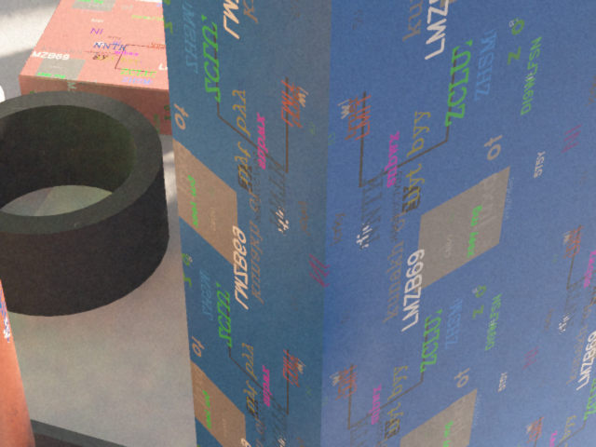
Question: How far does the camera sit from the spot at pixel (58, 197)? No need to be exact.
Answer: About 608mm from the camera.

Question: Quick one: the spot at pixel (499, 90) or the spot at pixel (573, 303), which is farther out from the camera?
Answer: My answer is the spot at pixel (573, 303).

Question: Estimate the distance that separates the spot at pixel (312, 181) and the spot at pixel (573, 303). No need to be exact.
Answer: Somewhere around 121mm.

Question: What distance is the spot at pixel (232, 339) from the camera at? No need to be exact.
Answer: I'd estimate 308mm.

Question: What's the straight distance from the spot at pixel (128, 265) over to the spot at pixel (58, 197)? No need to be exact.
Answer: Close to 77mm.

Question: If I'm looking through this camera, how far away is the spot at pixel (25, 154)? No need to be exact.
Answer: Around 596mm.

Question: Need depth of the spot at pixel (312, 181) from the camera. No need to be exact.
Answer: Somewhere near 244mm.

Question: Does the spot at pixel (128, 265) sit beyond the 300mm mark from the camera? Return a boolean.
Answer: True

